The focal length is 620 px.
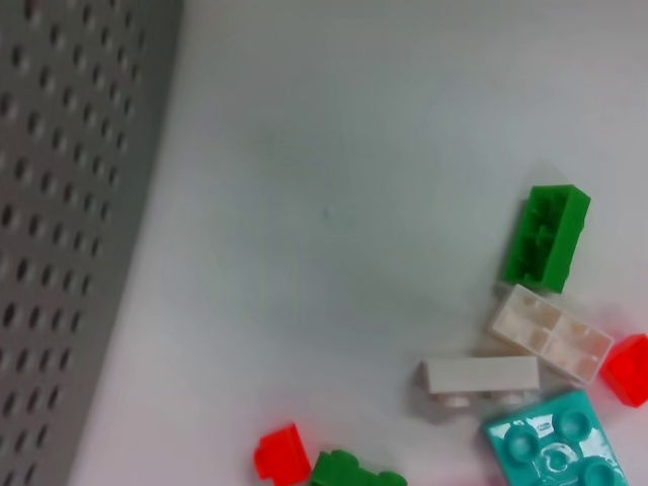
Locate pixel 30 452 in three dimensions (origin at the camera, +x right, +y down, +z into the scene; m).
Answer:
(-0.073, 0.052, 0.158)

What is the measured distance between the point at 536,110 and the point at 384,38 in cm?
5.6

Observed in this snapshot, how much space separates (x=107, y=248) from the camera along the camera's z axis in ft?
0.576

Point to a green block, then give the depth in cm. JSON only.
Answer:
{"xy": [547, 239], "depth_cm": 18.7}

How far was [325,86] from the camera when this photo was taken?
209mm

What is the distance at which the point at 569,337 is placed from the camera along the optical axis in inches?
7.19

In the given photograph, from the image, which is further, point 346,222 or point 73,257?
point 346,222

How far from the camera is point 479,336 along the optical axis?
194mm

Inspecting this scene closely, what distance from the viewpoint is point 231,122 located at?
0.688 ft

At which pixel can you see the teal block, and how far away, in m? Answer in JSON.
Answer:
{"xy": [552, 446], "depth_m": 0.180}

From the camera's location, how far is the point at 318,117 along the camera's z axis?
20.8 centimetres

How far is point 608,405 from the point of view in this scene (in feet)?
0.614

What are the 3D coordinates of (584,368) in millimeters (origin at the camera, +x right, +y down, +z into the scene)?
(78, 35, 181)

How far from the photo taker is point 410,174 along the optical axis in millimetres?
203

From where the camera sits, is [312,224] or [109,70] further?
[312,224]

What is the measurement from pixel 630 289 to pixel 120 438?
166 millimetres

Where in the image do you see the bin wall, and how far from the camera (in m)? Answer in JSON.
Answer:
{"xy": [72, 203], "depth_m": 0.152}

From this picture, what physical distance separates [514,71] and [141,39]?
0.387ft

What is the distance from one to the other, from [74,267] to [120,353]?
0.168 feet
